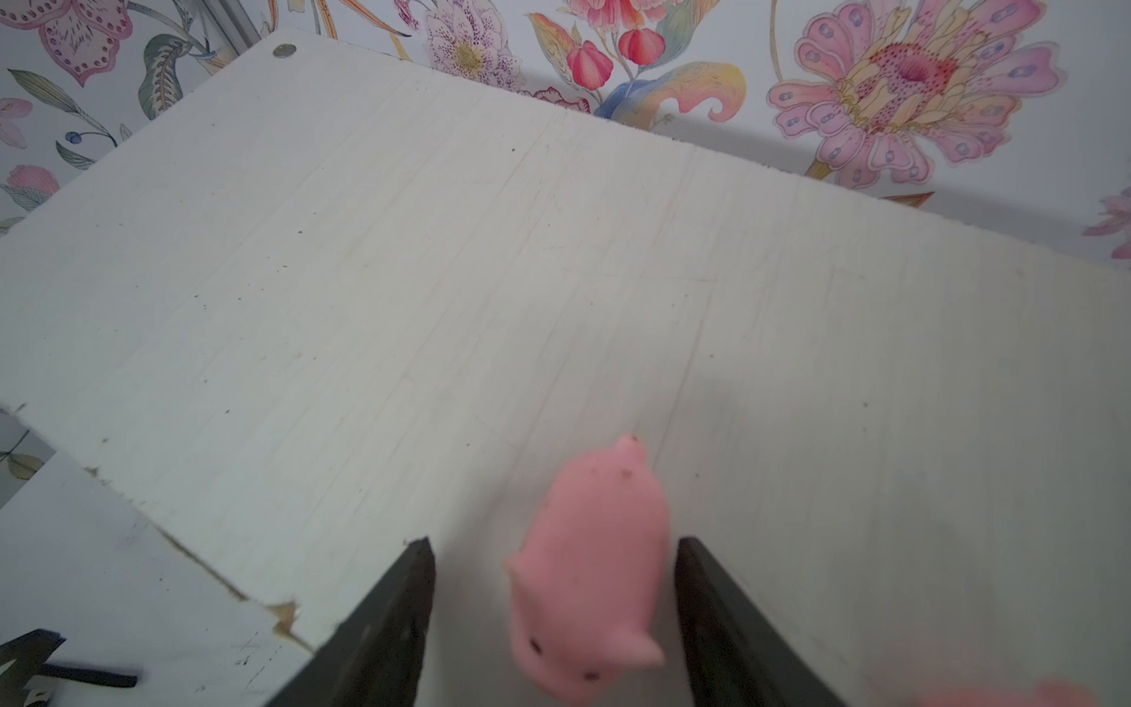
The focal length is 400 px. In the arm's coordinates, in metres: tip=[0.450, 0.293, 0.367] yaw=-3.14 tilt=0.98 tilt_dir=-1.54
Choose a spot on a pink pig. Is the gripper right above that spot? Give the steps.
Pink pig: pixel (588, 569)
Going straight down, the gripper lands at: (547, 560)
Offset right in the image ≈ 0.009 m
Offset up in the image ≈ -0.002 m
Image right, in the arm's axes = (cos(yaw), sin(yaw)) = (cos(-3.14), sin(-3.14)) = (-1.000, -0.002)
Image up, in the arm's axes = (-sin(yaw), cos(yaw)) = (0.002, -1.000)
Move = offset right · image right + offset up · image up = 0.009 · (-1.000, -0.002) + (-0.002) · (0.002, -1.000) = (-0.009, 0.002) m
Goal = tip + move = (0.450, 0.293) + (-0.009, 0.002) = (0.441, 0.295) m
Length of the move = √((-0.009)² + 0.002²) = 0.009 m
Lined up (within 0.02 m)? 0.009 < 0.02, so yes
